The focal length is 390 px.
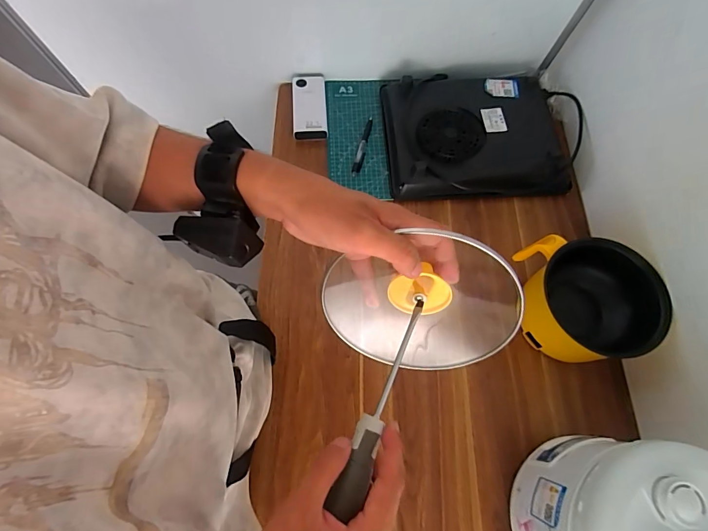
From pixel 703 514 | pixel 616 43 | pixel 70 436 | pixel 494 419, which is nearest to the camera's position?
pixel 70 436

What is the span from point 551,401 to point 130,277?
24.52 inches

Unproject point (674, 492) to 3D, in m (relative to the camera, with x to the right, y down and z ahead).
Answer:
(0.302, 0.213, 0.365)

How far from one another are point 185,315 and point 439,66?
0.746 metres

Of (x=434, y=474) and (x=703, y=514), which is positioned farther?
(x=434, y=474)

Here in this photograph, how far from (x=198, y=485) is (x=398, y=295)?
21.8cm

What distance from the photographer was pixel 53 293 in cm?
21.9

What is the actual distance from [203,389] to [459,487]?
0.430 metres

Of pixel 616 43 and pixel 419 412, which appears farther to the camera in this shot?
pixel 616 43

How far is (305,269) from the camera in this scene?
2.248 feet

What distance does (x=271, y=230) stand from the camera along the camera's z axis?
0.710 meters

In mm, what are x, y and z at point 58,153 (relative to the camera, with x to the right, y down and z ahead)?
(-195, -74, 256)

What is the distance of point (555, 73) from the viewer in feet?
2.607

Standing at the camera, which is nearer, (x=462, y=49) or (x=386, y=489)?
(x=386, y=489)

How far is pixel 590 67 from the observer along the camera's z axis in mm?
737

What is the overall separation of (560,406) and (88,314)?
2.187ft

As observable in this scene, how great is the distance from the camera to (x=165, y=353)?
29.3 centimetres

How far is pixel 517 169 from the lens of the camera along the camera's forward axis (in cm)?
70.7

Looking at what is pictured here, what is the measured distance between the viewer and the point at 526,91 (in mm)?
802

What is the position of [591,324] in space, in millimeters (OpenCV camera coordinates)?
(368, 92, 601)

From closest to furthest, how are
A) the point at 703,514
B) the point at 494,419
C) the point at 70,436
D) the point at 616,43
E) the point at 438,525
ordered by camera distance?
the point at 70,436 < the point at 703,514 < the point at 438,525 < the point at 494,419 < the point at 616,43

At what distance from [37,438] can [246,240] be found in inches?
6.39

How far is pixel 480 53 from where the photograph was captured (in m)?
0.794
